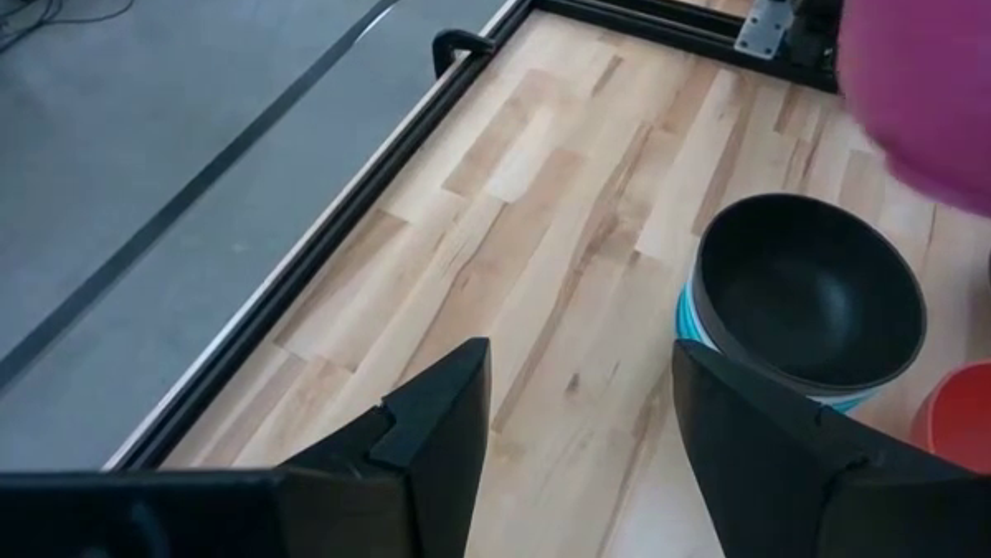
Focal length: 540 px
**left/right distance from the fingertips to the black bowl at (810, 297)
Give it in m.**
Maybe 0.201 metres to the right.

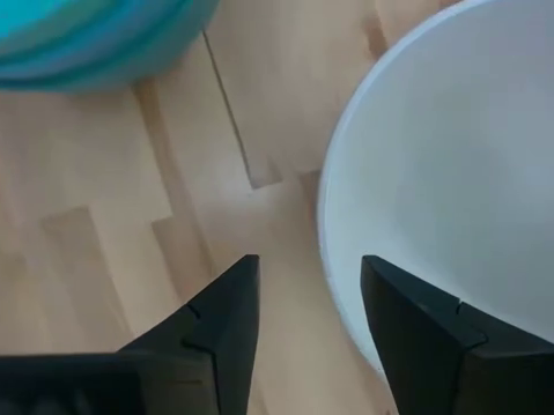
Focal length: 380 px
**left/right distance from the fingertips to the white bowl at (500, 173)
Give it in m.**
Maybe 0.095 metres to the right.

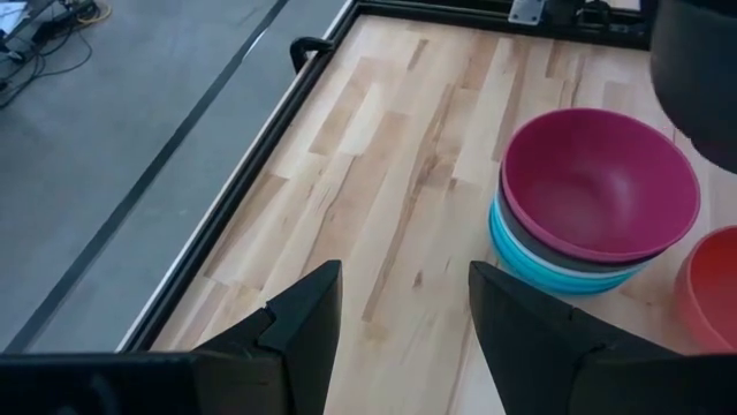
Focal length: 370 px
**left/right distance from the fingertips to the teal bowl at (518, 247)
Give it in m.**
Maybe 0.122 metres to the right.

